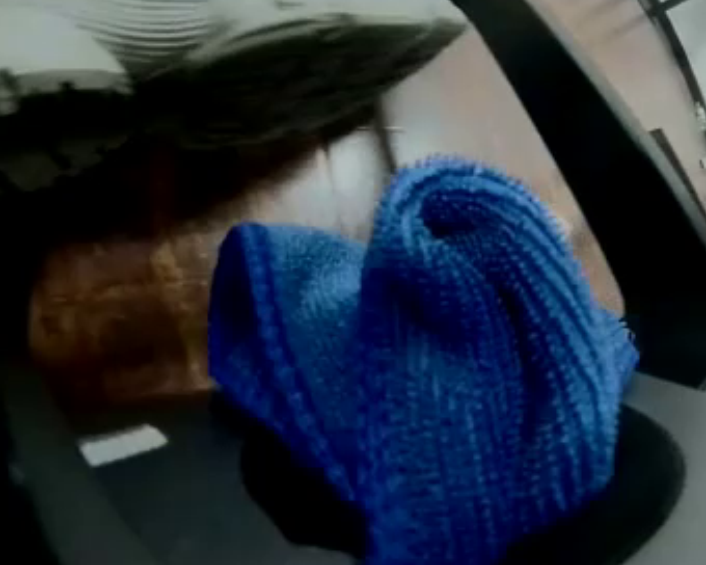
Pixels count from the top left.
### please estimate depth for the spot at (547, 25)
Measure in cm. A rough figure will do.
around 10 centimeters

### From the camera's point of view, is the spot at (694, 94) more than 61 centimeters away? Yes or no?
yes

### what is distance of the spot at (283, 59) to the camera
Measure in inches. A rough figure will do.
around 3 inches

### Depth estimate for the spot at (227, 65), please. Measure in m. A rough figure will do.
around 0.08 meters

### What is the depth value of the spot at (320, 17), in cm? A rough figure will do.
around 8 centimeters

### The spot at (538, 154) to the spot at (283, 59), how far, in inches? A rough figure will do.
around 12 inches

